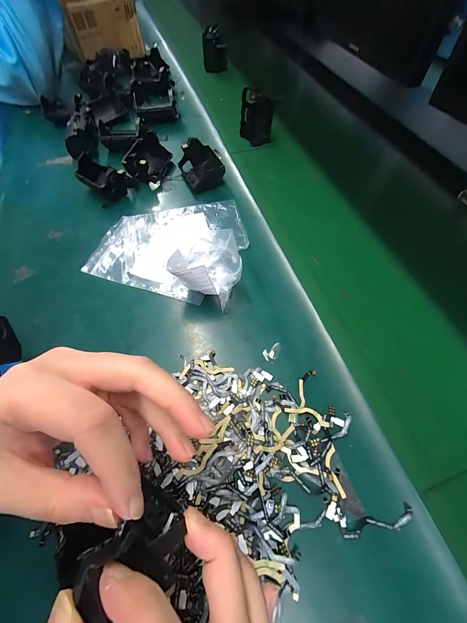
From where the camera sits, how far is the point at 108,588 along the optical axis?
9.7cm

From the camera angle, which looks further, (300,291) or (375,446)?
(300,291)

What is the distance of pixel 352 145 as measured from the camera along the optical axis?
551mm

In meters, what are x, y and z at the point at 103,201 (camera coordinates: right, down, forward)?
(-0.184, -0.155, 0.371)

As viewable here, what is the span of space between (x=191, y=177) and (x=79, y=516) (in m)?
0.406

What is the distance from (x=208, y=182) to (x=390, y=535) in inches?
16.46

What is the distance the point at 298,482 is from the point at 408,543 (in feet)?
0.260

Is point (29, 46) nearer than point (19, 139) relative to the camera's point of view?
Yes

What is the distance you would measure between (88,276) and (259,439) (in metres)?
0.259

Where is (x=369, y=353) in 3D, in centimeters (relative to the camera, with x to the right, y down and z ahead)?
(14.1, 4.3, 27.3)

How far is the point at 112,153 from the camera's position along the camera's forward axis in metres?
0.450

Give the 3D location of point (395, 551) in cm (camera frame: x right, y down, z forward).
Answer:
(11.1, 16.4, 18.0)

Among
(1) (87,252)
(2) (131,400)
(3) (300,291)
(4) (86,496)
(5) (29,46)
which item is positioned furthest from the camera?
(5) (29,46)

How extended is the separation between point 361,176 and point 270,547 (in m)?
0.645

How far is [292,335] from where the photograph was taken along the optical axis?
0.857 feet

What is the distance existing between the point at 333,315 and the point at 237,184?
0.766 ft

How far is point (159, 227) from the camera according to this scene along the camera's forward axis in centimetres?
34.0

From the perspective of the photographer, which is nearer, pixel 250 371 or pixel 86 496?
pixel 86 496

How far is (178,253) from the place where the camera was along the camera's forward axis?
264 millimetres

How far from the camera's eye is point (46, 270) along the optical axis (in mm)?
314

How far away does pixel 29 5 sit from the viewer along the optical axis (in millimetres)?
456

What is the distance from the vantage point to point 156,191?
1.286ft

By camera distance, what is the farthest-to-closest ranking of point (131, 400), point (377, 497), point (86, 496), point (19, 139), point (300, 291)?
point (19, 139)
point (300, 291)
point (377, 497)
point (131, 400)
point (86, 496)
